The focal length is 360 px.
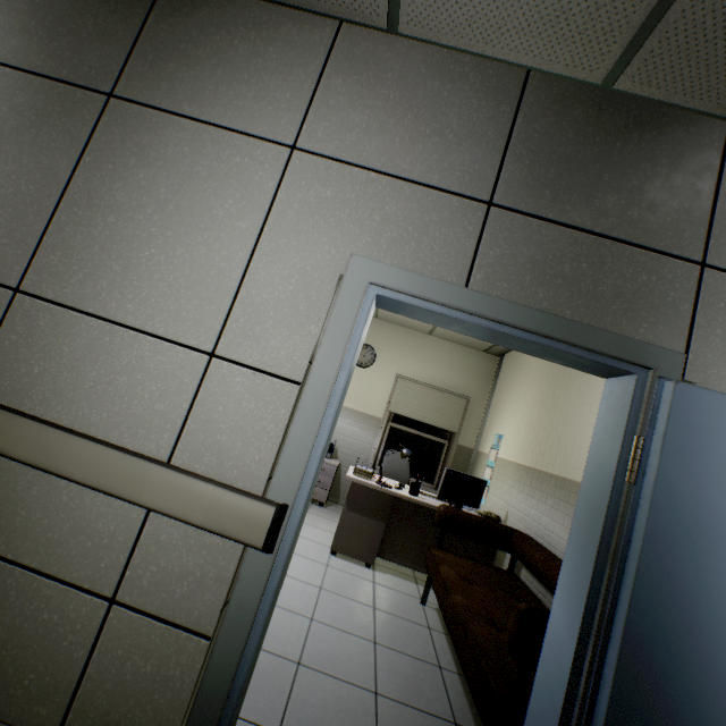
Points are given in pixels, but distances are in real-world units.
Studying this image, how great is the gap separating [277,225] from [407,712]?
279cm

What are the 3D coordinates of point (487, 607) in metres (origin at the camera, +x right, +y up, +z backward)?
(0.89, -1.75, -2.60)

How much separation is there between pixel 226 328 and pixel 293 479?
681 millimetres

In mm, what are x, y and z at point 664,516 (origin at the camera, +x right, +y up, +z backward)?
(1062, -542, -1280)

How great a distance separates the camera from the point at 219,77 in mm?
1709

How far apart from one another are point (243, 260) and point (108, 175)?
0.76 m

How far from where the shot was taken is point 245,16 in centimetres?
176

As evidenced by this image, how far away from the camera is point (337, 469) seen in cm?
605

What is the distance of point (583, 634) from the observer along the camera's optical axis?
4.33ft

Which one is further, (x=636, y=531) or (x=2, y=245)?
(x=2, y=245)

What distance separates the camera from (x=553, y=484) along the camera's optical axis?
346 centimetres

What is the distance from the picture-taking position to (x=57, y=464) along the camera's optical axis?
1.41m

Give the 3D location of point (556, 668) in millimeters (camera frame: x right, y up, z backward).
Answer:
(733, -1159, -1376)

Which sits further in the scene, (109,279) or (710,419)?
(109,279)

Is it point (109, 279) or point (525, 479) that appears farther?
point (525, 479)

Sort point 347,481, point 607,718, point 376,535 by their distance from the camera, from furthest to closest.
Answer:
point 347,481, point 376,535, point 607,718

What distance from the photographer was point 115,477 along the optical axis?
1.40 metres

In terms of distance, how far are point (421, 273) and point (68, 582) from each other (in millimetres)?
1850

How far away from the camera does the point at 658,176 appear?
5.21 ft

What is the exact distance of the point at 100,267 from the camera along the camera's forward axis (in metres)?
1.58

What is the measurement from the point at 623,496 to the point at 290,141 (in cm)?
203

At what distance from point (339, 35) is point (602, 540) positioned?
2474 millimetres

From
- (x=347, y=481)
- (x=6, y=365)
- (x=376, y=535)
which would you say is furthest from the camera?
(x=347, y=481)
